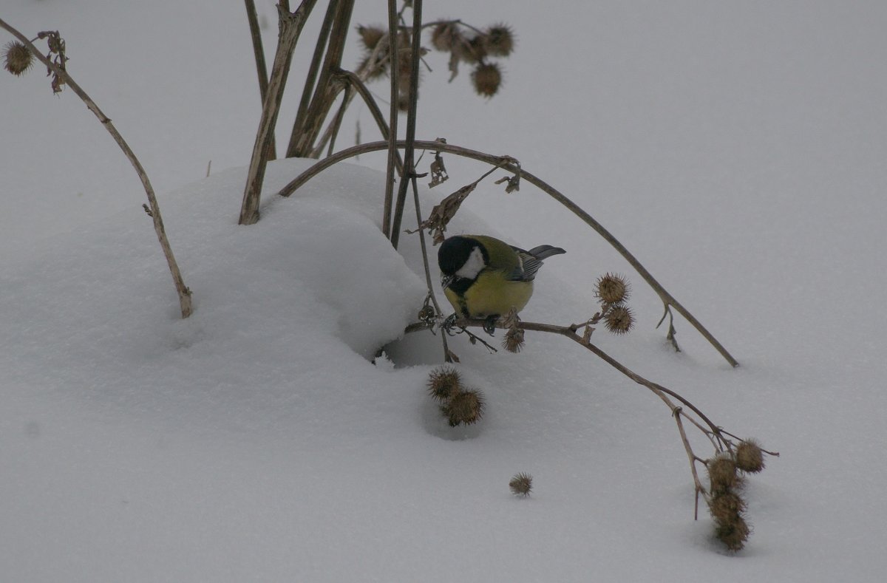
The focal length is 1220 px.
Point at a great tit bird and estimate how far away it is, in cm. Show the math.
Pixel: (488, 275)
Endpoints: (440, 277), (566, 252)
Span in the image = sqrt((566 - 440)^2 + (277 - 252)^2) = 128 px
Physical span: about 9.9 cm
Depth = focal length * physical span / span in the image = 1220 * 9.9 / 128 = 94.4 cm
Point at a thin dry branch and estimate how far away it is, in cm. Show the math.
Pixel: (540, 186)
Endpoints: (341, 151), (735, 360)
Span in the image = sqrt((735 - 341)^2 + (360 - 151)^2) = 446 px
Physical span: about 33.6 cm
Depth = focal length * physical span / span in the image = 1220 * 33.6 / 446 = 91.9 cm
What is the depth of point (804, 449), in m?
0.835
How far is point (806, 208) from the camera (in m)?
1.198
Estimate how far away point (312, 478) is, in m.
0.758
